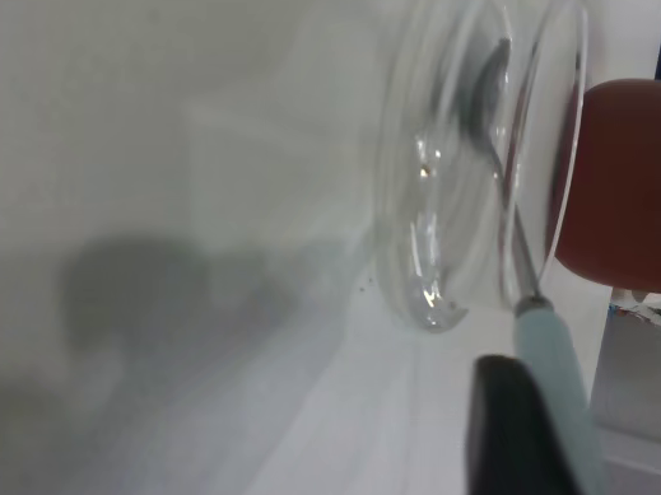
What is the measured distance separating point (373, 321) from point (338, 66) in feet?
0.209

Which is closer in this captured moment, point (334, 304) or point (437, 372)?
point (437, 372)

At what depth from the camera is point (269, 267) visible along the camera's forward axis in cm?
12.6

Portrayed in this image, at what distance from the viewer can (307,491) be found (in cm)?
16.0

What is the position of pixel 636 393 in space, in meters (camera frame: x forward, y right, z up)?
(1.368, 0.531, -0.255)

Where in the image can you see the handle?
[550, 359]

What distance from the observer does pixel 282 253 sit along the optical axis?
129mm

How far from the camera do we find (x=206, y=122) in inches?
4.03

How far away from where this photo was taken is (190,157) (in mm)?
101

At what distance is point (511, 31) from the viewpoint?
223 mm

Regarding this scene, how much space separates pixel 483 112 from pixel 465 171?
18 mm

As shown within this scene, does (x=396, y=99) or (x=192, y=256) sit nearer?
(x=192, y=256)

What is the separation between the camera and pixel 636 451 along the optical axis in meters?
1.417

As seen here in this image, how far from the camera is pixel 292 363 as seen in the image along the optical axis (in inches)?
5.57

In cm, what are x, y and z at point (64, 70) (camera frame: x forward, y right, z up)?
(7.9, -2.7, 1.8)

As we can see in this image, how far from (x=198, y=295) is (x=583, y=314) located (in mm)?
515

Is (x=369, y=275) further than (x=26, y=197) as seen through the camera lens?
Yes

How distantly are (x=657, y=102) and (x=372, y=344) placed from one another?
20.1 centimetres
